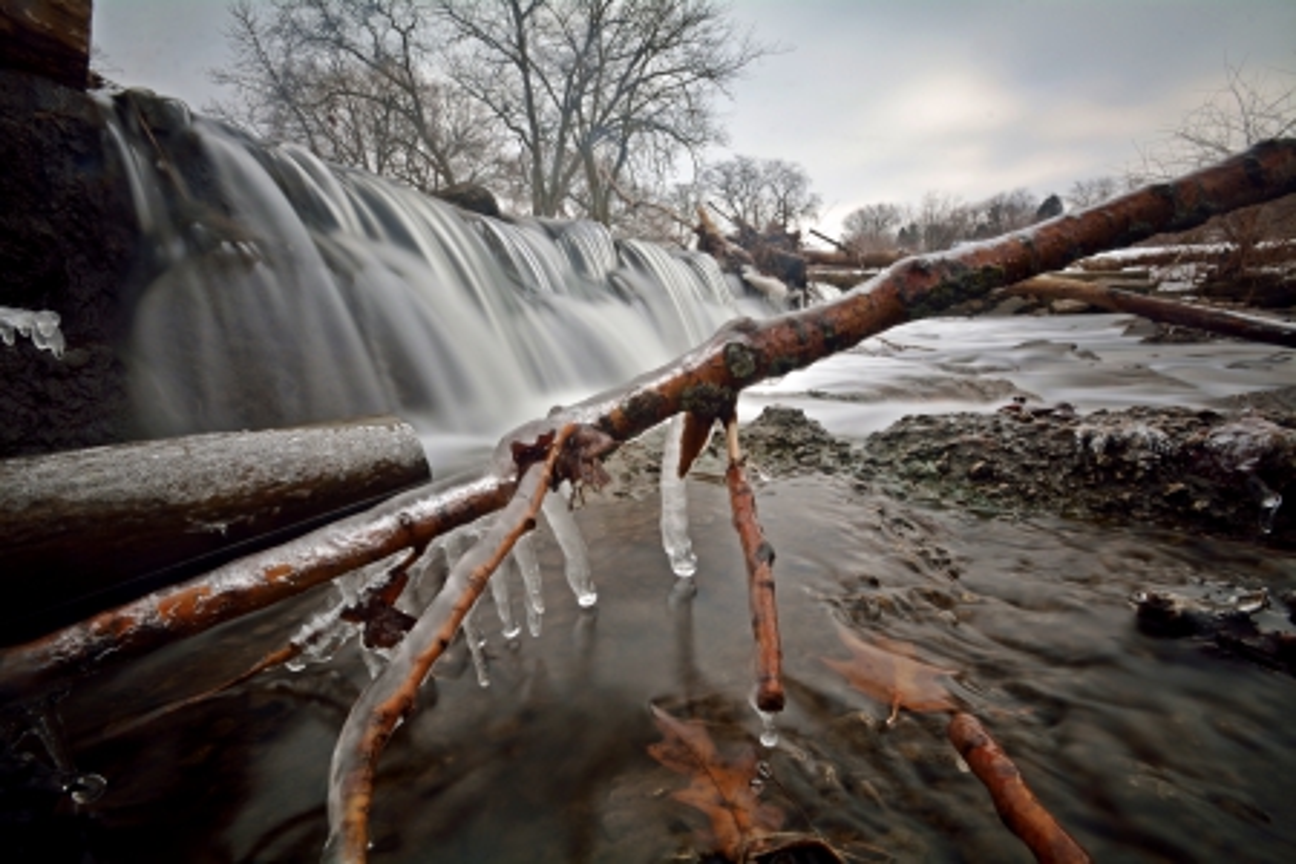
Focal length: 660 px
the driftwood at column 756, row 580 physical width:
1.6 centimetres
length estimate for the driftwood at column 756, row 580:
18.0 centimetres
